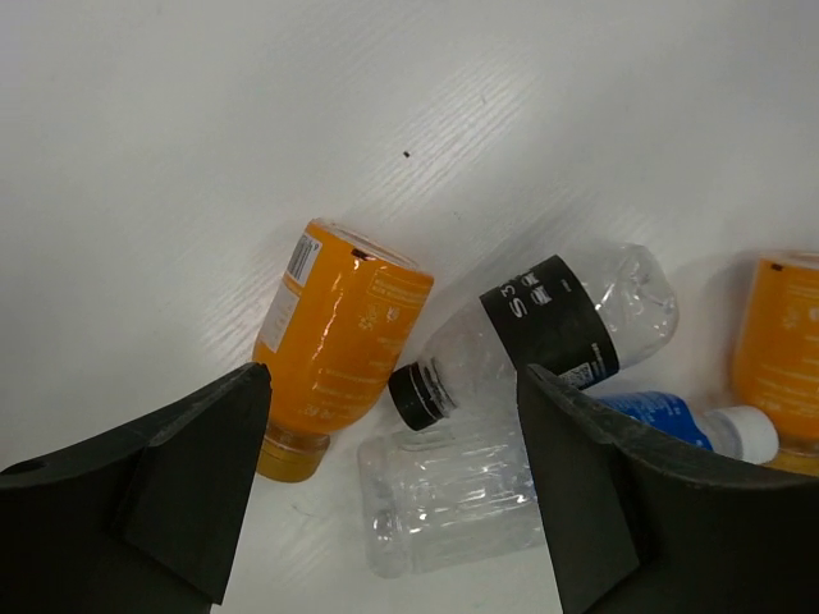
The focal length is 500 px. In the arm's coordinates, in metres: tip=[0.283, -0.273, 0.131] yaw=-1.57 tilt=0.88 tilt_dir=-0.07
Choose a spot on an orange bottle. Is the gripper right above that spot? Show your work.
Orange bottle: at (339, 328)
Where the gripper would land: (385, 350)
Gap right in the picture ≈ -0.019 m
Gap up in the picture ≈ 0.009 m
Picture right, in the arm's axes = (cos(yaw), sin(yaw)) = (cos(-1.57), sin(-1.57)) = (0.001, -1.000)
Picture up, in the arm's axes = (-sin(yaw), cos(yaw)) = (1.000, 0.001)
Move = gap right × picture right + gap up × picture up = -0.019 × (0.001, -1.000) + 0.009 × (1.000, 0.001) = (0.009, 0.019) m
New position = tip + move = (0.283, -0.273) + (0.009, 0.019) = (0.292, -0.254) m
Length of the move = √(0.009² + 0.019²) = 0.021 m
Lined up (within 0.02 m)? 0.021 ≥ 0.02, so no
